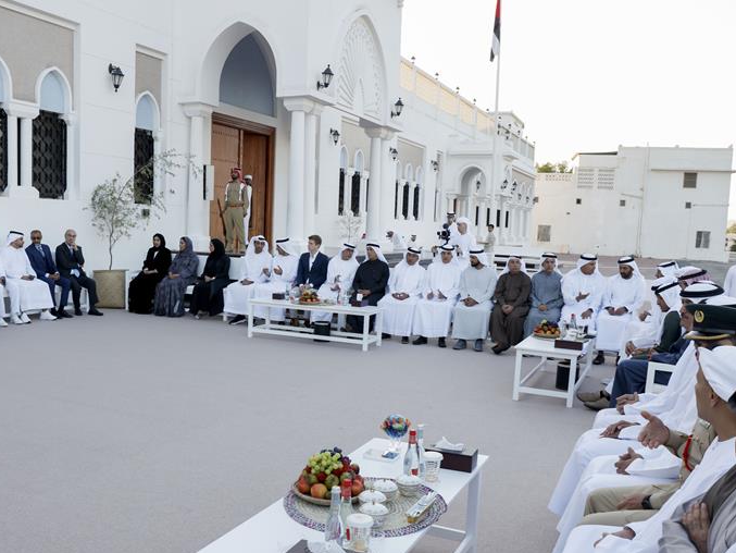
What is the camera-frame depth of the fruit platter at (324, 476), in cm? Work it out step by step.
Edges: (293, 485), (365, 485)
Physical span across the line of sight ≈ 27.0 cm
Apparent span = 365 - 293 = 72 px
Focal length ≈ 770 px
Depth = focal length × physical span / apparent span = 770 × 27.0 / 72 = 288.8 cm
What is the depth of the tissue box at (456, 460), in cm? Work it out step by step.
Edges: (428, 450), (478, 450)
Physical span across the line of sight ≈ 22.1 cm
Apparent span = 478 - 428 = 50 px
Depth = focal length × physical span / apparent span = 770 × 22.1 / 50 = 340.3 cm
